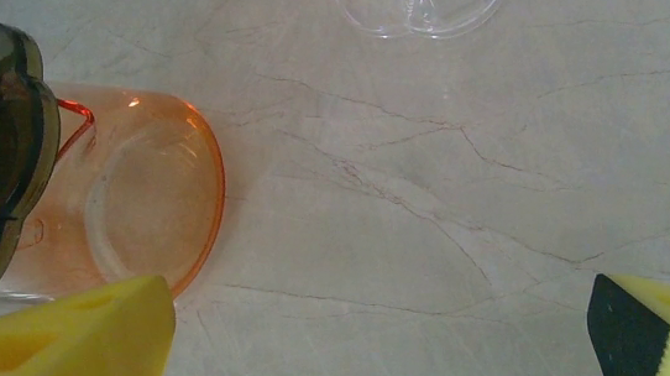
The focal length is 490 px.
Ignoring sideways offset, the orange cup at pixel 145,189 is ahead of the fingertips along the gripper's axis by 133 millimetres.
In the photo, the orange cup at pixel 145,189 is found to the left of the gripper.
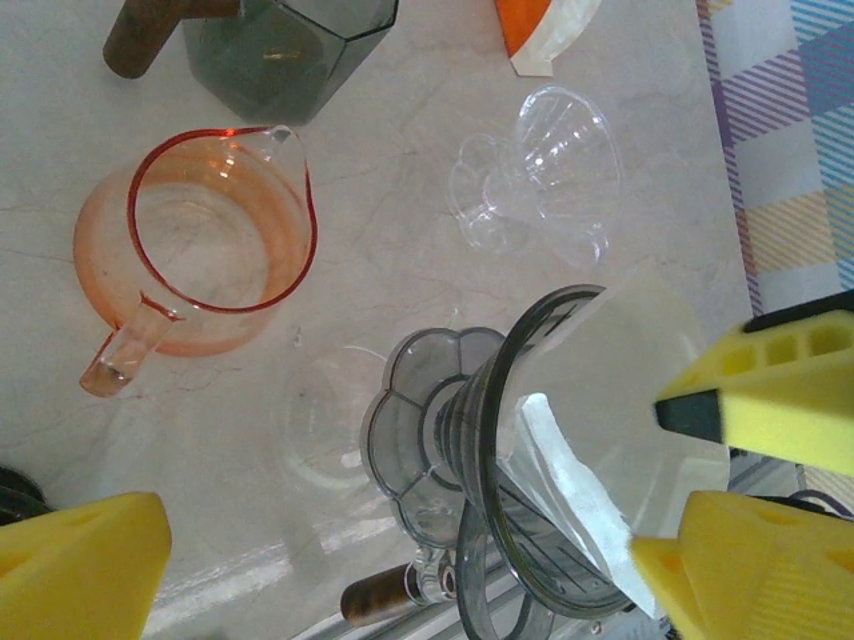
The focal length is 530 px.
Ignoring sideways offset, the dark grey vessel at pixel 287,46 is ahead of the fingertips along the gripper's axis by 209 millimetres.
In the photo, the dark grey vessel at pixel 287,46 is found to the left of the gripper.
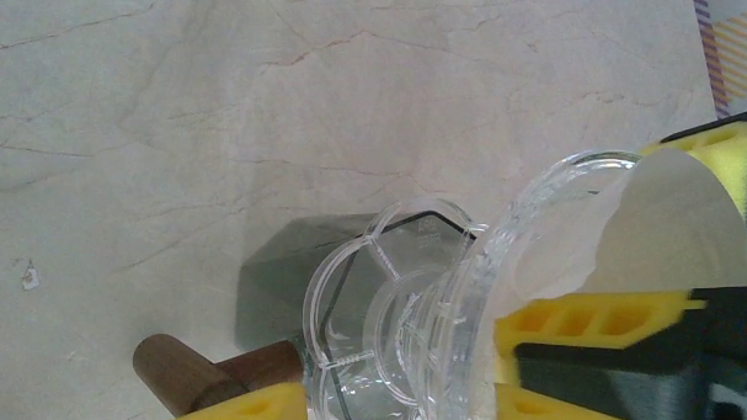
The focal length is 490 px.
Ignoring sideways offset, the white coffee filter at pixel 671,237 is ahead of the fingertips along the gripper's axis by 33 millimetres.
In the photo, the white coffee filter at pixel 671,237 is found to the right of the gripper.
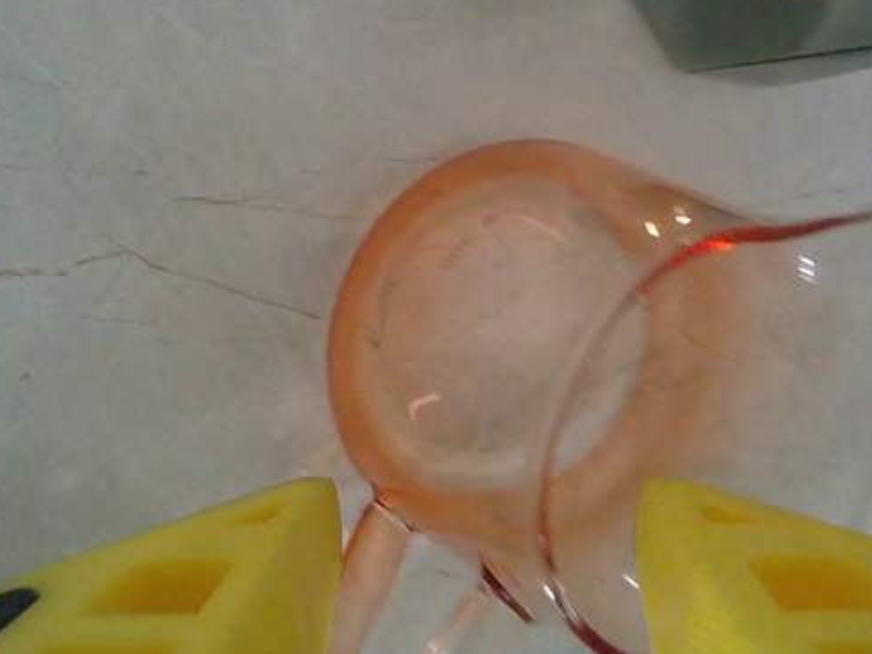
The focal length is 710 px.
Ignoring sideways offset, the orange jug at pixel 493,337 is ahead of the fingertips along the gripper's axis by 92 millimetres.
